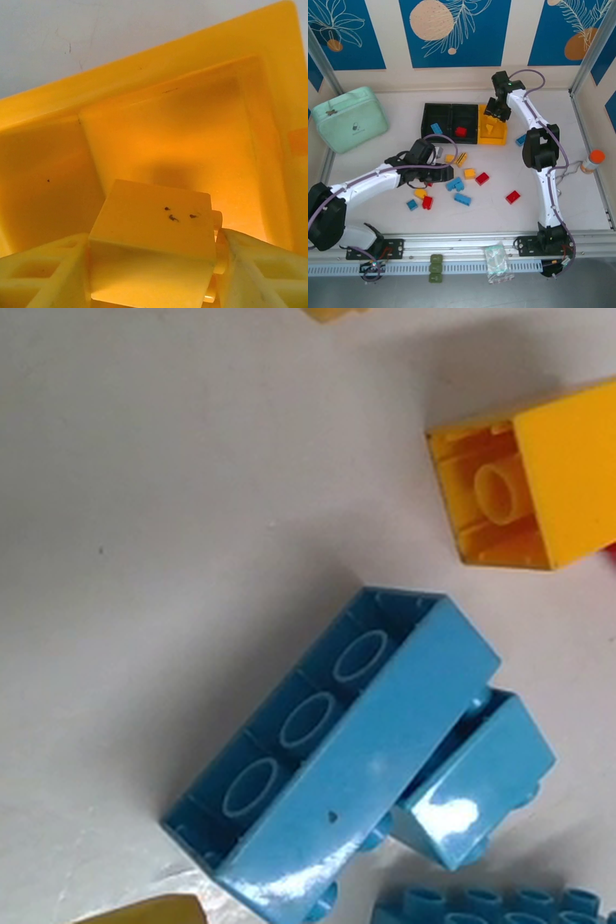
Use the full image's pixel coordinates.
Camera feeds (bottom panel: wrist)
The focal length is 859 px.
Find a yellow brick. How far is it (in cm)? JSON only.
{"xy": [556, 470], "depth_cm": 16.8}
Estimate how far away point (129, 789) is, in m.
0.159
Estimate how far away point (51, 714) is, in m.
0.151
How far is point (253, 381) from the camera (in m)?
0.166
